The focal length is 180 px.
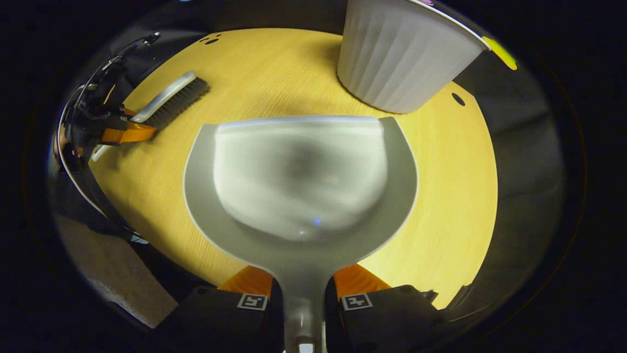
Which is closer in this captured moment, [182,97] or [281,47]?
[182,97]

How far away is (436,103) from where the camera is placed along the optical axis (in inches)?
11.18

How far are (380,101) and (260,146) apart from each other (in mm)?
200

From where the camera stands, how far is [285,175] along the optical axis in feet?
0.565

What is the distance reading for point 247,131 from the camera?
173 mm

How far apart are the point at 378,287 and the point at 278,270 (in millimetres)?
70

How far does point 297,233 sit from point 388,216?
8.5cm

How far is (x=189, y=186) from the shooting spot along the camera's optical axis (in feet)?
0.422

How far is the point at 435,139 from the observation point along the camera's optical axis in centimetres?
25.7

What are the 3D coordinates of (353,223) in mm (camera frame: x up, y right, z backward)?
(-51, 38, -156)

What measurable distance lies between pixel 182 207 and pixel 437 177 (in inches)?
16.13

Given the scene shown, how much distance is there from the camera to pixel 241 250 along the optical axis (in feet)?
0.382

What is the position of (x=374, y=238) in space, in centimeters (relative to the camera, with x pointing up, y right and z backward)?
(-5.6, 5.0, -12.4)

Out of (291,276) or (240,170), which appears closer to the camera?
(291,276)

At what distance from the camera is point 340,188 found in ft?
0.559

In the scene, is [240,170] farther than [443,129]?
No

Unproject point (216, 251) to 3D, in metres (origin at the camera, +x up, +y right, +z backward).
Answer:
(-0.115, -0.129, -0.184)

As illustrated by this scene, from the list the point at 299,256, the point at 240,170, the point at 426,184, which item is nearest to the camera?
the point at 299,256

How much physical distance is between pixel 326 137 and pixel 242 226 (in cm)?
13.4

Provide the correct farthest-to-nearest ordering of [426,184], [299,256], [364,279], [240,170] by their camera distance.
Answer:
[426,184]
[240,170]
[299,256]
[364,279]

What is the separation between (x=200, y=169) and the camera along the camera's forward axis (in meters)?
0.149

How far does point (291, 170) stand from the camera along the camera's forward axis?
0.570ft

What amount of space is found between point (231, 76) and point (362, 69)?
10.04 inches
